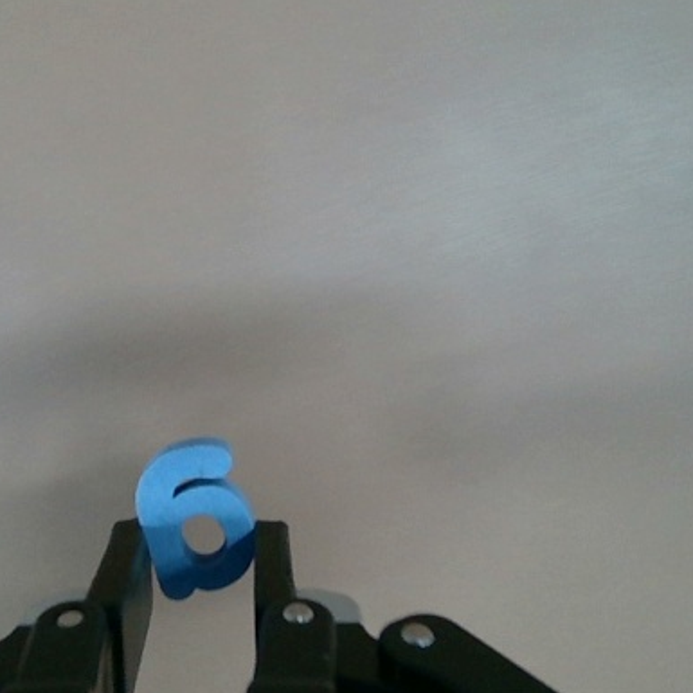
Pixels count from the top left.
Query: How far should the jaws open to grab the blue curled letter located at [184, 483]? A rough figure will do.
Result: Measured across, the blue curled letter located at [184, 483] comes to 2 cm.
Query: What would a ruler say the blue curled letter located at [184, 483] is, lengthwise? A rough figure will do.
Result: From one end to the other, the blue curled letter located at [184, 483] is roughly 3 cm.
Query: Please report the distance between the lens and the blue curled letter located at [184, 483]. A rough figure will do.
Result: The estimated depth of the blue curled letter located at [184, 483] from the camera is 15 cm.
